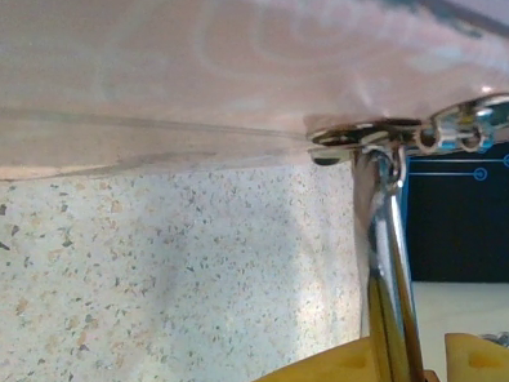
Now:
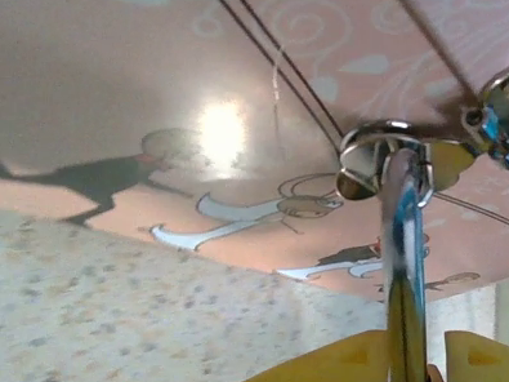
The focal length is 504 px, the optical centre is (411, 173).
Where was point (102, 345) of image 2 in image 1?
out of view
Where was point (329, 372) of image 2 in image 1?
on the gripper
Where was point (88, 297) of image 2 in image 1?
out of view
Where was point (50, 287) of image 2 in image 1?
out of view
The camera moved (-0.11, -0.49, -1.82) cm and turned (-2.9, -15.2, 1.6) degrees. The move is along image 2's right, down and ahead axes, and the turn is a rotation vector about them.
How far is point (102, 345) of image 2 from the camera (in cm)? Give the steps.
In image 1: out of view, so can't triangulate
Depth ≈ 14.9 cm
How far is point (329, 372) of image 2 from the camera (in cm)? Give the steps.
In image 1: it moves with the camera, so can't triangulate
Depth ≈ 7.4 cm
